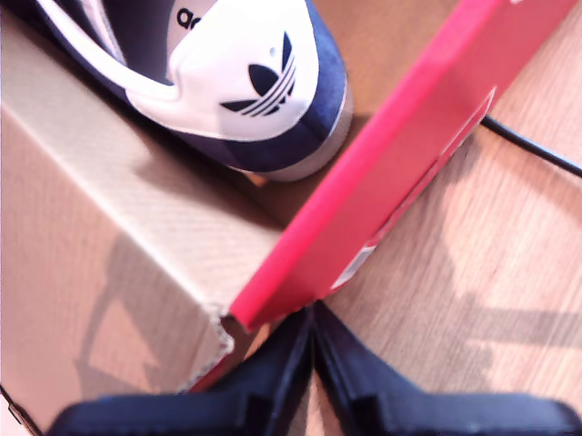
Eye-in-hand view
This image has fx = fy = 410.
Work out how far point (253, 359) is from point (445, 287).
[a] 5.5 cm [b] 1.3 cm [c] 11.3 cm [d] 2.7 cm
[c]

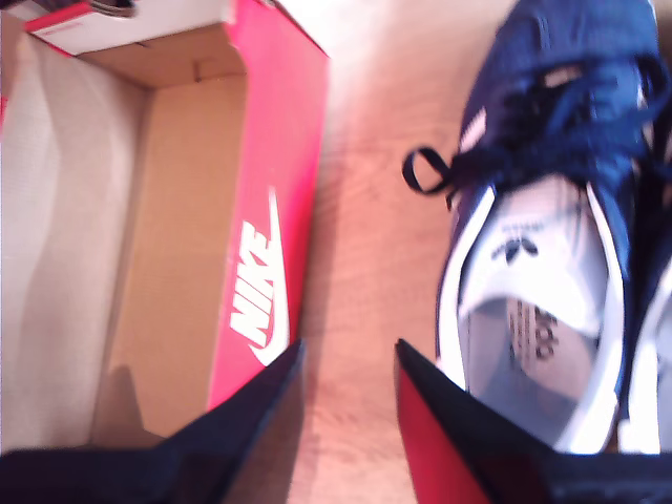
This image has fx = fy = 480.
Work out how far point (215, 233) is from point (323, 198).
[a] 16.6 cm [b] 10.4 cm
[b]

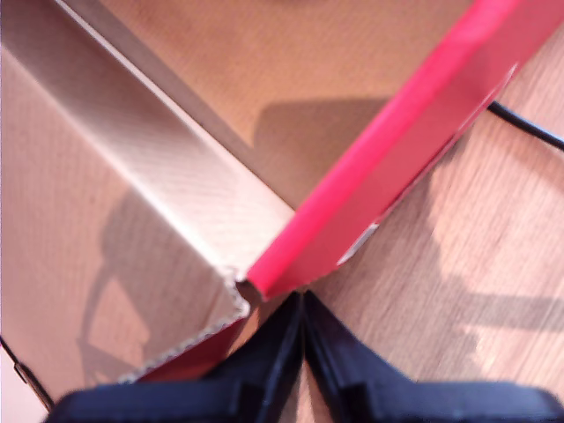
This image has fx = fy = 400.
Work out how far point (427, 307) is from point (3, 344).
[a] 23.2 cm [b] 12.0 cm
[a]

